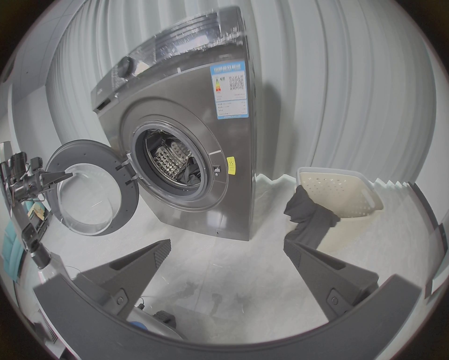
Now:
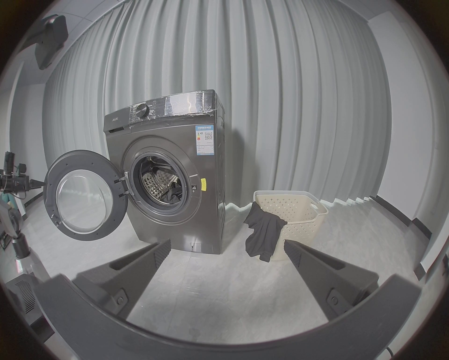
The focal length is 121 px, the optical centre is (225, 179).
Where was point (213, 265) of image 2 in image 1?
[240, 253]
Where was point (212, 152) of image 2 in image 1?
[244, 113]
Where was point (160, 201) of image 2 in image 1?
[176, 182]
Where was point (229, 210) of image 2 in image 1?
[259, 183]
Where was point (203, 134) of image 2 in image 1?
[227, 80]
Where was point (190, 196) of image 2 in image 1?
[212, 181]
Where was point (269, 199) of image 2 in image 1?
[314, 178]
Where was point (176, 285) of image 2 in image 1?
[199, 275]
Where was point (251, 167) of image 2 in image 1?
[288, 132]
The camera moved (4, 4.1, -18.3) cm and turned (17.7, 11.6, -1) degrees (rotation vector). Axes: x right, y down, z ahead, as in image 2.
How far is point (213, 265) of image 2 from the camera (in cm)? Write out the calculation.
In image 1: (240, 253)
Lens distortion: too large to triangulate
Estimated depth ≈ 61.2 cm
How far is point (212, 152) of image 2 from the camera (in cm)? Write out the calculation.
In image 1: (244, 113)
Lens distortion: too large to triangulate
Estimated depth ≈ 44.8 cm
